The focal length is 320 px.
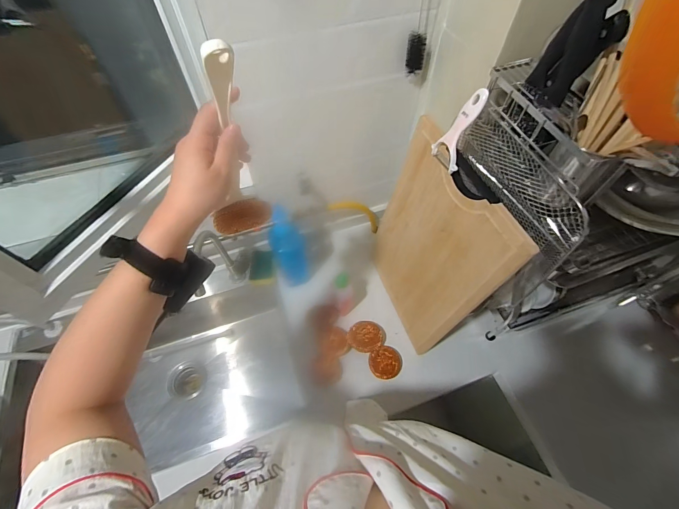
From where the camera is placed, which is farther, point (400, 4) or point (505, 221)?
point (400, 4)

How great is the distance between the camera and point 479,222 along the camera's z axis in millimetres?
503

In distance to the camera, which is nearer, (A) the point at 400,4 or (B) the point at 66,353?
(B) the point at 66,353

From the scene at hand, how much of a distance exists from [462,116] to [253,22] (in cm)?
34.9

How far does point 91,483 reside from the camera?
22.1 cm

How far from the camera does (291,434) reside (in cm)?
34.0

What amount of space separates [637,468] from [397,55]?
1035 millimetres

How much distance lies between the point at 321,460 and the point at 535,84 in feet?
1.693

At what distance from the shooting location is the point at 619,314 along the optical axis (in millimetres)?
792

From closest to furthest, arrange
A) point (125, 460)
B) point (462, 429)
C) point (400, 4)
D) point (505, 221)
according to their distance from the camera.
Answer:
point (125, 460), point (505, 221), point (400, 4), point (462, 429)

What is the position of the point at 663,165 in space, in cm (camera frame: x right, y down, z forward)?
(33.2, -9.1, 32.5)

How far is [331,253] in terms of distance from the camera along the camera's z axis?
93.1 centimetres

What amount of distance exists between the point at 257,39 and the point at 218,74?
298 mm

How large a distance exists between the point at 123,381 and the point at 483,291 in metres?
0.508

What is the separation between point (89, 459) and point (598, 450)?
41.83 inches

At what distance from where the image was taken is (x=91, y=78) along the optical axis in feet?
3.188

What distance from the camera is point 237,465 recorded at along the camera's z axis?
0.297 metres

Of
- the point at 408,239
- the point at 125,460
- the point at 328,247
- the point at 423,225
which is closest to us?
the point at 125,460

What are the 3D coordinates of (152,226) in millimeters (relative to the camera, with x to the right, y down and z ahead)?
(-174, -26, 297)

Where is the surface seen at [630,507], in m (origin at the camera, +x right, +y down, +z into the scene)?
(0.668, 0.582, 0.729)

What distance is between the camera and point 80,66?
0.936m

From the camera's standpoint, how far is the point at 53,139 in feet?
2.446

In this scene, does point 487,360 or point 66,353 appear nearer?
point 66,353
